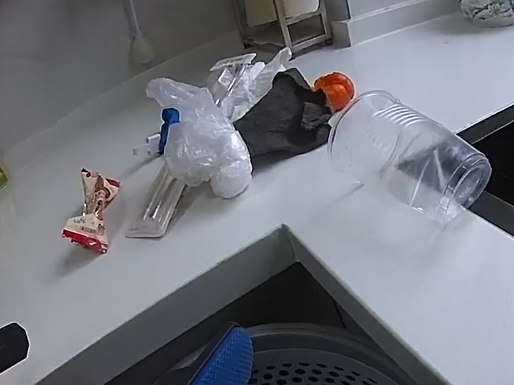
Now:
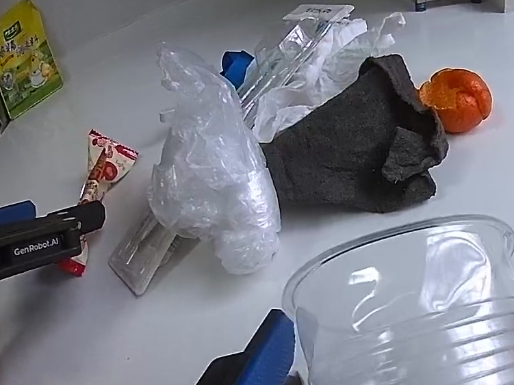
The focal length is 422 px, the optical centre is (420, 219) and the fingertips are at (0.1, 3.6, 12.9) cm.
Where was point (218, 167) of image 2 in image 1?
[213, 128]
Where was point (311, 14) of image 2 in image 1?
[229, 63]
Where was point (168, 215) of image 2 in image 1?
[183, 167]
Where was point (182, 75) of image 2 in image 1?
[176, 91]
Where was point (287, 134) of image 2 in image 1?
[241, 120]
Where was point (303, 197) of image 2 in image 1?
[259, 150]
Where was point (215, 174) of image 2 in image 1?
[213, 131]
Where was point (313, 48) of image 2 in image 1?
[238, 80]
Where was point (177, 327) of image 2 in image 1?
[197, 239]
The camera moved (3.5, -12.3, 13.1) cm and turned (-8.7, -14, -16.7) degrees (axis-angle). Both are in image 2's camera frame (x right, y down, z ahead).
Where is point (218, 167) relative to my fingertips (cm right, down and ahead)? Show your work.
In image 1: (213, 128)
Lens distortion: too large to triangulate
Depth ~ 16.7 cm
Right of the camera ~ -8.8 cm
Down from the camera ~ -2.3 cm
Offset = (right, down, depth) - fingertips = (-8.8, -2.3, 16.7) - (0.1, 3.6, 12.9) = (-8.9, -5.9, 3.8) cm
Would closing now pinch that exact spot? no
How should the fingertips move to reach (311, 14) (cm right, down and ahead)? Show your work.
In image 1: (229, 63)
Lens distortion: too large to triangulate
Depth ~ 27.6 cm
Right of the camera ~ -8.0 cm
Down from the camera ~ -15.1 cm
Offset = (right, down, depth) - fingertips = (-8.0, -15.1, 27.6) - (0.1, 3.6, 12.9) = (-8.1, -18.7, 14.7) cm
Would closing now pinch that exact spot? no
